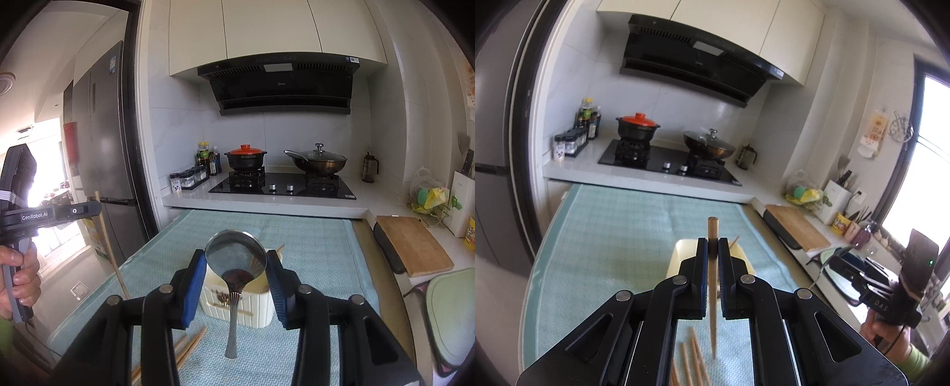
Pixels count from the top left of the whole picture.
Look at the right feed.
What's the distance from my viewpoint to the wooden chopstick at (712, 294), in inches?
4.6 inches
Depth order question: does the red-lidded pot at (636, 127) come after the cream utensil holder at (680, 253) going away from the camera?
Yes
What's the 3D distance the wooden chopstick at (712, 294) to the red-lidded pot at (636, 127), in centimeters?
87.2 centimeters
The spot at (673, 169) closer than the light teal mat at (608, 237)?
No
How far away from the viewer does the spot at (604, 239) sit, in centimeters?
44.8 centimeters
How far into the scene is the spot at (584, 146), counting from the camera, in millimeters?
782 millimeters
